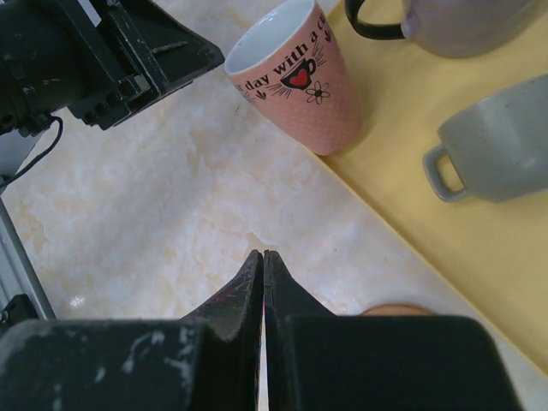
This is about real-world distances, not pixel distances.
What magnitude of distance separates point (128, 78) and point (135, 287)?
222 mm

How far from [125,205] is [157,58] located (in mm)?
192

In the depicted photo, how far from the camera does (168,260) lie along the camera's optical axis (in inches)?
12.76

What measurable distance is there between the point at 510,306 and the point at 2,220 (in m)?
0.565

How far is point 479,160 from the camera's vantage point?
0.178 metres

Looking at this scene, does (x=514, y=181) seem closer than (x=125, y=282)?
Yes

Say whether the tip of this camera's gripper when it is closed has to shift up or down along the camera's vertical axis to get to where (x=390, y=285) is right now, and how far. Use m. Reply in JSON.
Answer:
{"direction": "down", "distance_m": 0.035}

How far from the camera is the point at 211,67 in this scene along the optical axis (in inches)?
9.78

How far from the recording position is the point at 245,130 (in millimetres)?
303

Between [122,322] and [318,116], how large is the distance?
0.191m

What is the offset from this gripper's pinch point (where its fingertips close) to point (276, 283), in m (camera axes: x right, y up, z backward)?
(0.005, -0.002, 0.050)

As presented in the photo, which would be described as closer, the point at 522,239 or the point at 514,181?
the point at 514,181

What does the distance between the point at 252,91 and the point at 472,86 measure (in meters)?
0.154

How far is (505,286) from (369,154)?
0.125 meters

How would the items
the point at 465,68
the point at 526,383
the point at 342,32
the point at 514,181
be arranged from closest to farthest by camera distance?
1. the point at 514,181
2. the point at 526,383
3. the point at 465,68
4. the point at 342,32

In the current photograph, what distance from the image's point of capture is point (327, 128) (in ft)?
0.708

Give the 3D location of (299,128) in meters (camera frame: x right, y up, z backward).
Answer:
(0.016, 0.052, -0.215)

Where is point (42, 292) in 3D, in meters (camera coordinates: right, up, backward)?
(-0.278, -0.101, -0.399)

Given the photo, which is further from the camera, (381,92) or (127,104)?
(381,92)

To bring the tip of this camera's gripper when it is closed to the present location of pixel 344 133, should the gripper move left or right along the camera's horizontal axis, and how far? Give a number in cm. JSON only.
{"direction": "right", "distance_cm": 5.1}

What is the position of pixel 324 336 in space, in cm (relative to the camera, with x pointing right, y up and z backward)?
(0.5, -1.2, -3.3)

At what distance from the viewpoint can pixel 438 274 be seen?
0.221 metres

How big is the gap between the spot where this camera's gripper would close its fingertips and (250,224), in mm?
144

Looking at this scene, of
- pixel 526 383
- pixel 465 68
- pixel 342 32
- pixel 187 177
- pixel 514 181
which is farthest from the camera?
pixel 187 177

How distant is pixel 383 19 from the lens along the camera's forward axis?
0.852 ft

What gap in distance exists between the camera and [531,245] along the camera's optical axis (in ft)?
0.678

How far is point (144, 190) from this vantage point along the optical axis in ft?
1.138
